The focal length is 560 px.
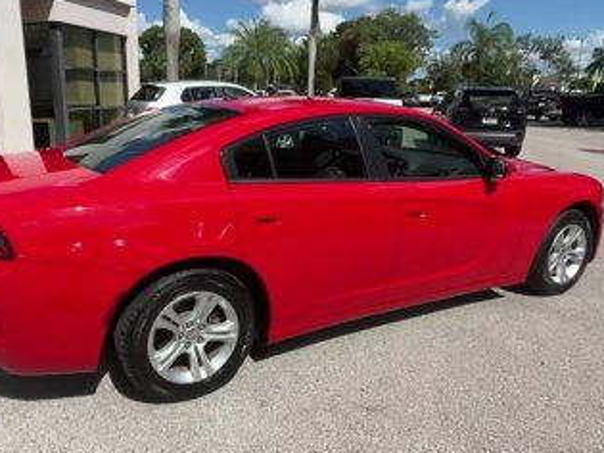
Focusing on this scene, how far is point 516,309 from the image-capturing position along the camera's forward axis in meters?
4.19

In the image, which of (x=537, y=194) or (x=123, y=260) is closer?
(x=123, y=260)

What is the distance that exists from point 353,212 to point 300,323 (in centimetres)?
69

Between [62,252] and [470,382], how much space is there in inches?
88.7

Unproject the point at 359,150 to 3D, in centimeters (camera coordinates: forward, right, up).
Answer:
(331, 32, 45)

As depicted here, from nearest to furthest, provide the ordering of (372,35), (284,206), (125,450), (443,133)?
(125,450) < (284,206) < (443,133) < (372,35)

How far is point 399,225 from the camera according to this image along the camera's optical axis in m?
3.35

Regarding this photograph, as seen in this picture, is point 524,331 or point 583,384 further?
point 524,331

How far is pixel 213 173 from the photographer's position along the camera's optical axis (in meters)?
2.79

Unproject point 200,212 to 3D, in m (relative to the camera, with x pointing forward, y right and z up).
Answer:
(2.68, -0.50, 0.07)

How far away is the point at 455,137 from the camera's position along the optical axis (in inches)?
148

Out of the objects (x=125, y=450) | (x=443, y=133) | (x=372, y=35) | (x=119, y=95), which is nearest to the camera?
(x=125, y=450)

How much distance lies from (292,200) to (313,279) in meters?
0.46

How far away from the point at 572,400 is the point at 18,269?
2826mm

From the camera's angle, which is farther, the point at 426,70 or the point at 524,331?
the point at 426,70

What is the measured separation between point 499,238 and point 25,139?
9.15 meters

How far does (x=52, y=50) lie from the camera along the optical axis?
11364 mm

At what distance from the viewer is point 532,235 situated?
4143mm

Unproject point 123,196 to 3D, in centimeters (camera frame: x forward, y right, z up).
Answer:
(255, -84, 14)

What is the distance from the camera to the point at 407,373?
3.24m

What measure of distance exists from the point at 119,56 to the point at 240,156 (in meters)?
13.1

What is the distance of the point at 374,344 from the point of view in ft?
11.6

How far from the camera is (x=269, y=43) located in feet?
207
